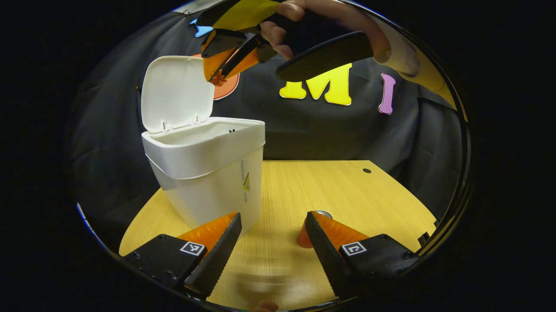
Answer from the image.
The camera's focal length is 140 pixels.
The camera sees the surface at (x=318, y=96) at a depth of 51.1 cm.
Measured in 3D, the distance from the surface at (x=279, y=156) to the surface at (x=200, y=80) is 51.7 cm.
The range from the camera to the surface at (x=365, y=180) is 54.9 cm.
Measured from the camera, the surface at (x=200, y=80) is 23.7 cm away.
